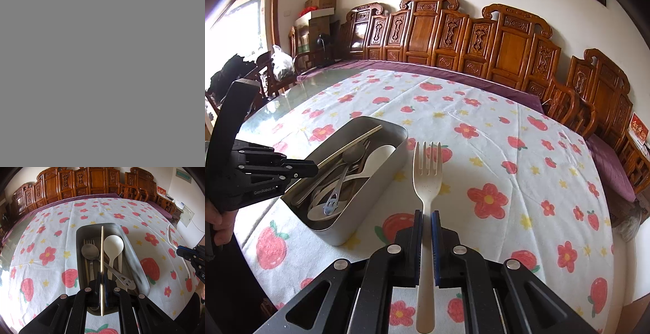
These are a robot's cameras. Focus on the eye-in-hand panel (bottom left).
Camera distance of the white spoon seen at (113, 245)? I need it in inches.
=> 8.3 inches
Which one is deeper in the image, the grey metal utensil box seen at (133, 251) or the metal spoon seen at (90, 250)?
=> the metal spoon
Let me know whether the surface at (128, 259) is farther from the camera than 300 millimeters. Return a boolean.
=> false
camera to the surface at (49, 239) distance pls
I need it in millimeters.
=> 246 millimeters
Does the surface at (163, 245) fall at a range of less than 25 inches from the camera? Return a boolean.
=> true
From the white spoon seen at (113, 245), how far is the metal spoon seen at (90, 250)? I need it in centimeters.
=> 6.3 centimeters
